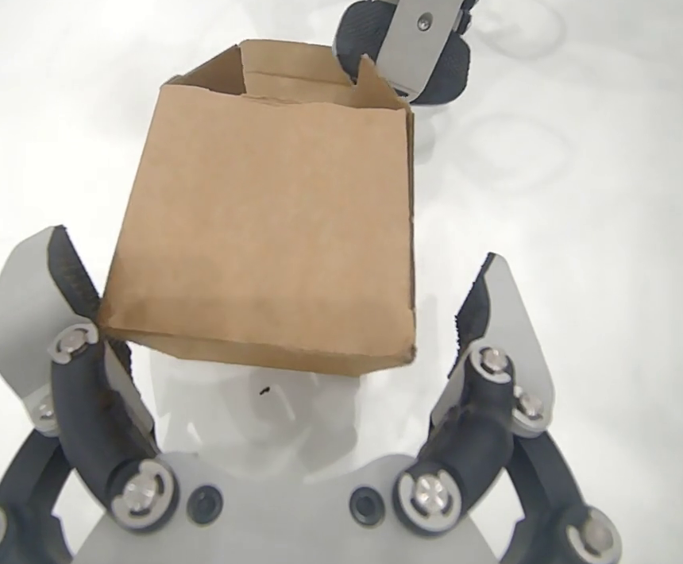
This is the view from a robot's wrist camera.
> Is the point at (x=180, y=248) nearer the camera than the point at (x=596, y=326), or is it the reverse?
the point at (x=180, y=248)
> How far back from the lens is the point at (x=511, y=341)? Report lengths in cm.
9.7 cm
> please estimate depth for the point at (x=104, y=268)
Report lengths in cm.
16.9 cm
